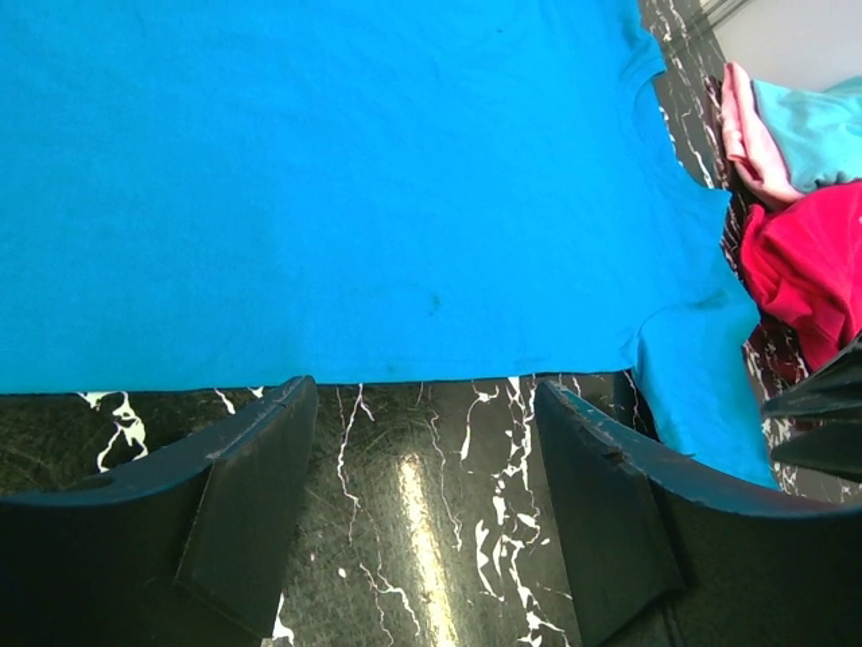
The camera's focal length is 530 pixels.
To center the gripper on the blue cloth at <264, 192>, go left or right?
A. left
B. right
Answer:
A
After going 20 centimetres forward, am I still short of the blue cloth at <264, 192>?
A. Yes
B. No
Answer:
B
